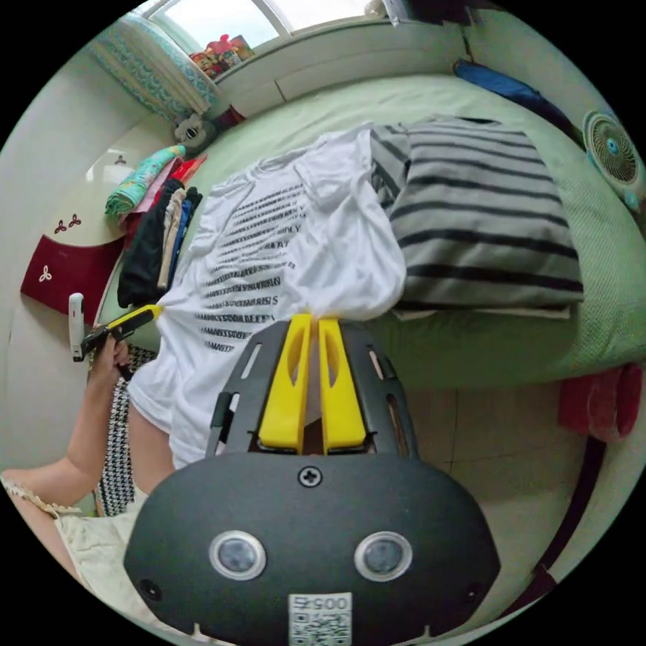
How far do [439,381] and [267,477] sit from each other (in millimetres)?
217

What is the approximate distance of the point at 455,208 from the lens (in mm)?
153

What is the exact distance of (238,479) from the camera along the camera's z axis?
0.136 feet

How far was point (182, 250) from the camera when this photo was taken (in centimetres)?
46.0

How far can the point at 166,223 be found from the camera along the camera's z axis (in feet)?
1.40

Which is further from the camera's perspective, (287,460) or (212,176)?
(212,176)

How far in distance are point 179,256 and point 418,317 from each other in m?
0.59

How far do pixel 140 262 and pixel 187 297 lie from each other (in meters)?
0.26

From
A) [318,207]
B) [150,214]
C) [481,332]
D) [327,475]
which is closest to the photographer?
[327,475]

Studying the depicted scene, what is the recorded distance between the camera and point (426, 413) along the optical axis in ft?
1.80

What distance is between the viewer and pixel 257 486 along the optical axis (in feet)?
0.13

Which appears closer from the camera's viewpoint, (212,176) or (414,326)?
(414,326)

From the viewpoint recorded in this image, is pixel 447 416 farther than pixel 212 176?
No

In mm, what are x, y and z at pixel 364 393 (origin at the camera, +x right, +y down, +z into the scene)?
(16, 27, 74)

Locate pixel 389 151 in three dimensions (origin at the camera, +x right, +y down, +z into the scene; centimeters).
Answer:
(9.1, -22.9, 20.6)

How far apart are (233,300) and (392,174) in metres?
0.29

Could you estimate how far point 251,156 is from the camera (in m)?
0.51

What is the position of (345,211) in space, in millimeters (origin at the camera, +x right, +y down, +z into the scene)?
(31, -151, 249)

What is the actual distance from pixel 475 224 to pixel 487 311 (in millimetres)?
88

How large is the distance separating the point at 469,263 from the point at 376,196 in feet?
0.46

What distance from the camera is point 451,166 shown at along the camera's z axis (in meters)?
0.15

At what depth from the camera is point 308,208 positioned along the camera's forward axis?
302 mm

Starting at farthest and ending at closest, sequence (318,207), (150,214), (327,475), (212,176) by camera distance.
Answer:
(212,176) → (150,214) → (318,207) → (327,475)
